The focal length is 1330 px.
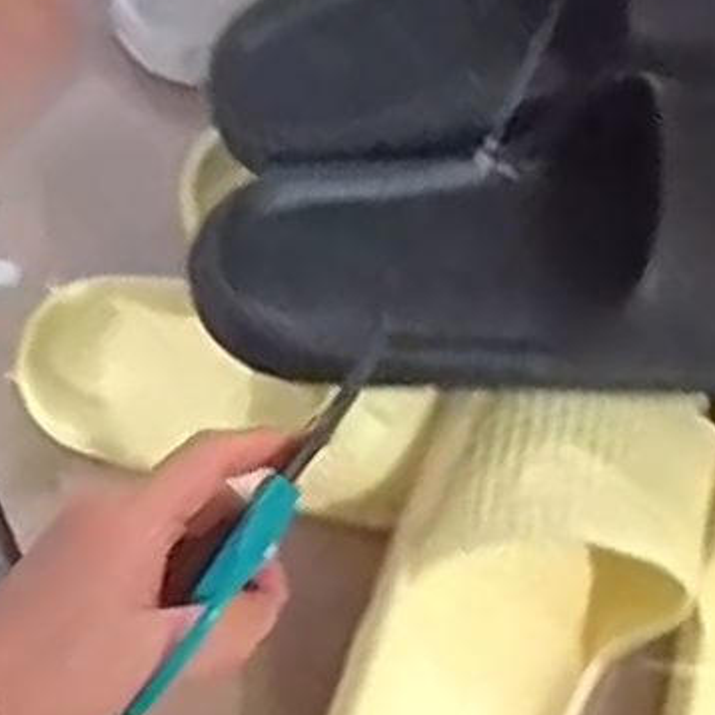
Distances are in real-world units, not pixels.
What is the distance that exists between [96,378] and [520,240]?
0.197 m

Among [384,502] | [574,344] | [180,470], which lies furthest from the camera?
[384,502]

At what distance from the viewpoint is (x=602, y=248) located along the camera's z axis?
48.3 cm

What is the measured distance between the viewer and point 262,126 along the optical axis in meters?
0.540

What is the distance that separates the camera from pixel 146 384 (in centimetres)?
57.6

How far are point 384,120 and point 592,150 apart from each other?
8.6 centimetres

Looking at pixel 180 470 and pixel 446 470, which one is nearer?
pixel 180 470

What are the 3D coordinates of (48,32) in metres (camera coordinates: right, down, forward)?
(-0.148, -0.155, 0.644)

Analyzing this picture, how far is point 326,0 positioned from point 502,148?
0.322ft

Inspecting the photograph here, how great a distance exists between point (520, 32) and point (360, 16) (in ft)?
0.214

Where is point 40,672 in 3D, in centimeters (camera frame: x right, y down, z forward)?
(-9.1, 9.0, 37.8)

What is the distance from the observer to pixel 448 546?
1.640ft

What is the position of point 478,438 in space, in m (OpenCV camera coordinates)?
(0.046, 0.031, 0.509)

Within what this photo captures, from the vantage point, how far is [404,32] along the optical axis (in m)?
0.536

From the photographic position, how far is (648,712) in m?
0.521

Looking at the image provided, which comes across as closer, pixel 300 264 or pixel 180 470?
pixel 180 470

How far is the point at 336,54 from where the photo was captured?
0.540 metres

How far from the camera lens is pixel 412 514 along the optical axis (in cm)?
51.4

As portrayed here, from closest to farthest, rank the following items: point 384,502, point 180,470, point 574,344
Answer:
point 180,470
point 574,344
point 384,502

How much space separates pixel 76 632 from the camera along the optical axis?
1.248 ft

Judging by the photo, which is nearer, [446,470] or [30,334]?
[446,470]

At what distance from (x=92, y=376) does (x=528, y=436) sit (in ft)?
0.642

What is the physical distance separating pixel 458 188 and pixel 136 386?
6.65 inches
